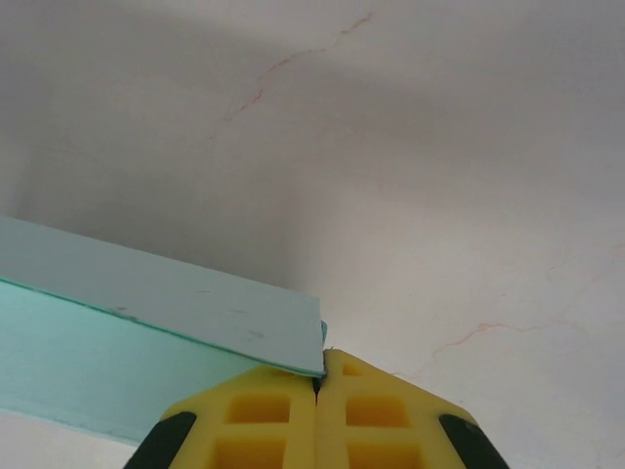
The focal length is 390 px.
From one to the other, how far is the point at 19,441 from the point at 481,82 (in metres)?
0.300

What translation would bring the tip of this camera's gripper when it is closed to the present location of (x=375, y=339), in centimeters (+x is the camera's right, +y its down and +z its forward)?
(3.2, 2.0, 10.3)

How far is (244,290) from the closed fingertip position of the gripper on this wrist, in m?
0.029

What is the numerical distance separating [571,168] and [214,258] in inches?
7.33

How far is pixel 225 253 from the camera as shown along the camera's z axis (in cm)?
19.3

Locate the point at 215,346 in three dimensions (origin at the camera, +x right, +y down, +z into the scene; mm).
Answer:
(-19, 23, 78)

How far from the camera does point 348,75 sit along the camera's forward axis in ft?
0.616

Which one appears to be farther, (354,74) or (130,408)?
(354,74)

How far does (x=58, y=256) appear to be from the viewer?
99mm

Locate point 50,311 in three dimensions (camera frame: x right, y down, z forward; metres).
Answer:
(-0.057, 0.017, 0.083)

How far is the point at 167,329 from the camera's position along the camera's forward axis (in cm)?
7.9

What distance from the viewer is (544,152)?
0.628ft

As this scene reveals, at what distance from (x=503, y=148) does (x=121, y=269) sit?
18.0cm

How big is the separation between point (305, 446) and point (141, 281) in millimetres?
62

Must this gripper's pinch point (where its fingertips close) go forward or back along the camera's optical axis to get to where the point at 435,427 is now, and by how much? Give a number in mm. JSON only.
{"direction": "back", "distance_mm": 35}

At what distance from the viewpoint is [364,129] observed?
7.47 inches

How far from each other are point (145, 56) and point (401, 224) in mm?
151

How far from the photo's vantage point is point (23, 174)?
0.622ft

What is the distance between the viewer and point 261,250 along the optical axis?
0.194 meters

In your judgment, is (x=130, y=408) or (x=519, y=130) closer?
(x=130, y=408)

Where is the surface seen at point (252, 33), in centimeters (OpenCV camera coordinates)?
(-2.8, -9.8, 18.6)

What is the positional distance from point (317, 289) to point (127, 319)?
123 millimetres

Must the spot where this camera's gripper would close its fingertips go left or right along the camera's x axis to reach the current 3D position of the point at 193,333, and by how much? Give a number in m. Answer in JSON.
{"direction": "left", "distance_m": 0.025}

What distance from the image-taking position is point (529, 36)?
0.187 meters
